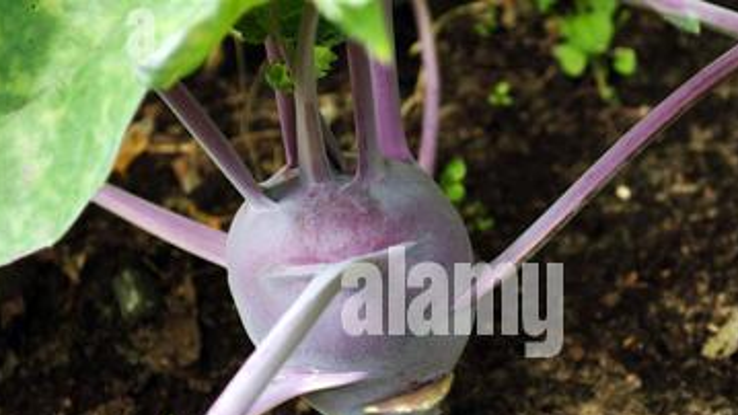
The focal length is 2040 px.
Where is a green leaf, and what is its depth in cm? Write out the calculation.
Location: (588, 31)
Endpoints: (562, 31), (613, 31)
Size in the image = 613 - 562 = 51 px
Physical size ~ 2.1 cm
Depth = focal length * physical size / size in the image = 2040 * 2.1 / 51 = 84.0 cm
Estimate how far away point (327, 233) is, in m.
0.567
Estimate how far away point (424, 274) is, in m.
0.580
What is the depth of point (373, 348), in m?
0.583
